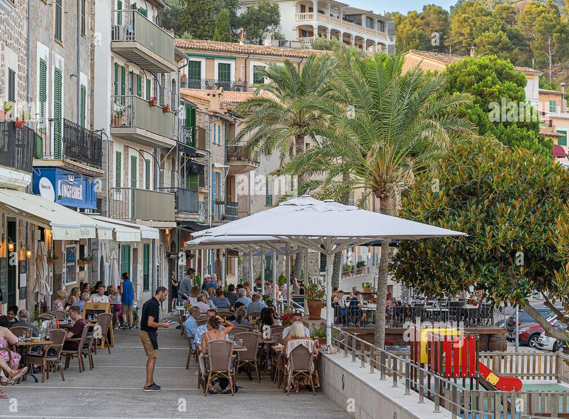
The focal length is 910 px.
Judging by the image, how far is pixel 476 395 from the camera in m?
11.0

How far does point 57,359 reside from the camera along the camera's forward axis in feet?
53.4

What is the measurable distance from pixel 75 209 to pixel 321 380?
14.3 metres

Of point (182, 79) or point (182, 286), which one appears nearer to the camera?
point (182, 286)

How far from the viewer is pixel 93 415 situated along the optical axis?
12.6 m

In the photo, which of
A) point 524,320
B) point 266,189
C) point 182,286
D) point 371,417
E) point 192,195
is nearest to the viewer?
point 371,417

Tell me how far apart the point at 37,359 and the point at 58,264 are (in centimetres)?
1104

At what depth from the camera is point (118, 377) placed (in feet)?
55.8

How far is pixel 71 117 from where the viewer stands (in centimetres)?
2865

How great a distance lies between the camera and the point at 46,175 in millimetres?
22955

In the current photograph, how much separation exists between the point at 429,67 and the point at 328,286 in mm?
60214

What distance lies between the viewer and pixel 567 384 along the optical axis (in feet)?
77.7

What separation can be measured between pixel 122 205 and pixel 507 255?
17617 mm

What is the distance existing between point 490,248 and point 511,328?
1676cm

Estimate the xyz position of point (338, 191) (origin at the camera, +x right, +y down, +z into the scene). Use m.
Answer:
(1.68, -0.57, 28.27)

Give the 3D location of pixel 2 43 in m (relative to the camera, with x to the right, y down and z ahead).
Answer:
(-6.58, -3.88, 21.11)

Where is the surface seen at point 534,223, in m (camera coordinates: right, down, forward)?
(5.45, 0.30, 19.92)

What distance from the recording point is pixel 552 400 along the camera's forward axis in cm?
1114

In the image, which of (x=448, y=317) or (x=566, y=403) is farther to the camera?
(x=448, y=317)

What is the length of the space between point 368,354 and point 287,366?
1.83 metres

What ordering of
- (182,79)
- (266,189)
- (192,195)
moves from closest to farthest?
(192,195) → (182,79) → (266,189)

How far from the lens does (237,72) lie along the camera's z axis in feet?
238

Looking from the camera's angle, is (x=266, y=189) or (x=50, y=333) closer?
(x=50, y=333)
